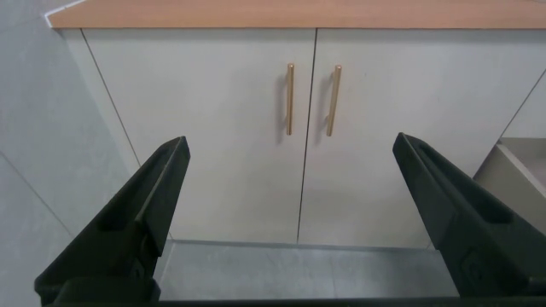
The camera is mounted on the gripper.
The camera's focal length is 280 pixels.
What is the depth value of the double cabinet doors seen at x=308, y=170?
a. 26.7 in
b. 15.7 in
a. 26.7 in
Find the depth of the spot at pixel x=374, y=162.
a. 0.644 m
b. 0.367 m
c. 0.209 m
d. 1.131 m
a. 0.644 m
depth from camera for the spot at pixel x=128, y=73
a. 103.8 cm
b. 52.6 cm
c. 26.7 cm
b. 52.6 cm
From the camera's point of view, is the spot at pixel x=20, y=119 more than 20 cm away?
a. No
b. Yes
b. Yes
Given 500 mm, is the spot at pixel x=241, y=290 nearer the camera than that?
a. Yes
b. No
b. No
